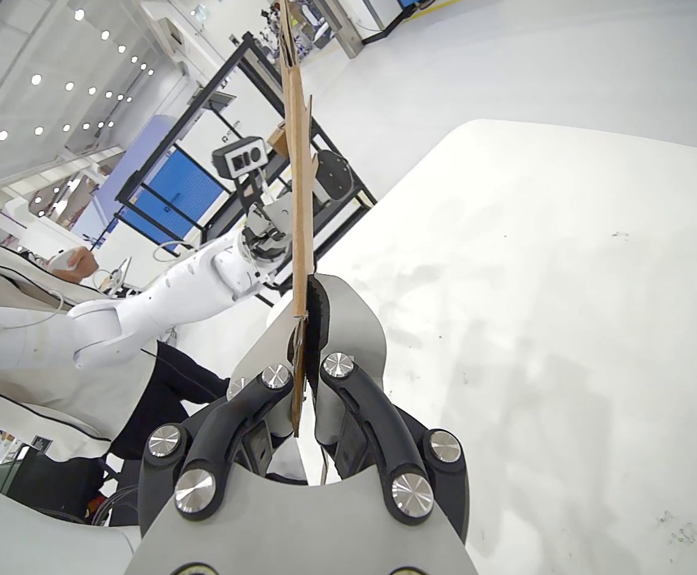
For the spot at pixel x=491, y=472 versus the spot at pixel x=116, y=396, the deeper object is the spot at pixel x=116, y=396.
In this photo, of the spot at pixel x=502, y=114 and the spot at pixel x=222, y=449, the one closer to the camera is the spot at pixel x=222, y=449.
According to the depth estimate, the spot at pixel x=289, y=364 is 9 cm from the camera.
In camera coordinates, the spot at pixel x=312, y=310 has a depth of 12 cm.
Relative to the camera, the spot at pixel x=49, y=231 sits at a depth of 366 cm.
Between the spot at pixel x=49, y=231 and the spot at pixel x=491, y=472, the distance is 573 cm.
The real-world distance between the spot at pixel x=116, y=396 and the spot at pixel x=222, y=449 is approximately 84 cm.
